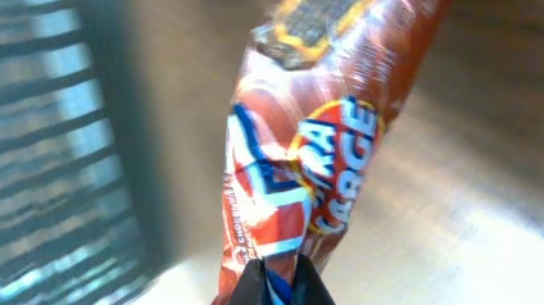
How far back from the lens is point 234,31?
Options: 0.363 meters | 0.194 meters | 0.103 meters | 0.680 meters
0.194 meters
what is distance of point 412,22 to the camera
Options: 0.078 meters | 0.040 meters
0.078 meters
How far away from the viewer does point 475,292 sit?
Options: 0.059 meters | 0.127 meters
0.127 meters
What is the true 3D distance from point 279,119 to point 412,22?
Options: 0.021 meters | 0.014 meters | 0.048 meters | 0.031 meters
0.031 meters
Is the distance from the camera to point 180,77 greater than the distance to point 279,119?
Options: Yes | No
Yes
